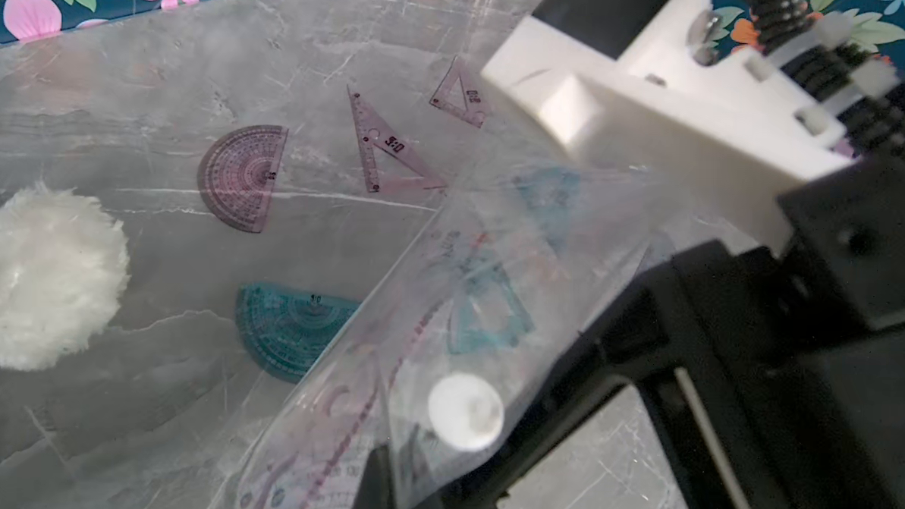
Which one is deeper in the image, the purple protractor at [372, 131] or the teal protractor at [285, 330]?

purple protractor

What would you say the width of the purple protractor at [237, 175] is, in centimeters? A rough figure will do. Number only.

6

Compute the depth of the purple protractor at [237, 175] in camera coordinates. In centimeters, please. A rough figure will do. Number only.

39

